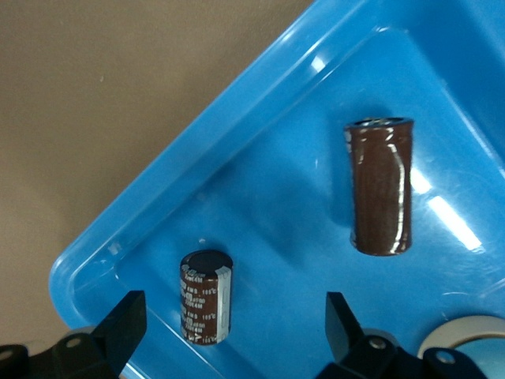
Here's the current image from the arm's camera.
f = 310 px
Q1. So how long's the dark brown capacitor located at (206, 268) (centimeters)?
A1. It's about 5.2cm long.

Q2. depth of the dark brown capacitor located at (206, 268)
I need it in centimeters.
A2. Depth: 16.4cm.

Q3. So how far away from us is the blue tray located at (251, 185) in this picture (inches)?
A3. Its depth is about 6.6in.

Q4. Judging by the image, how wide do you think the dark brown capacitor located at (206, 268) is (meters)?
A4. About 0.027m.

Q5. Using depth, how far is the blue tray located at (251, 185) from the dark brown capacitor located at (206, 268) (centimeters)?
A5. Close to 5.1cm.

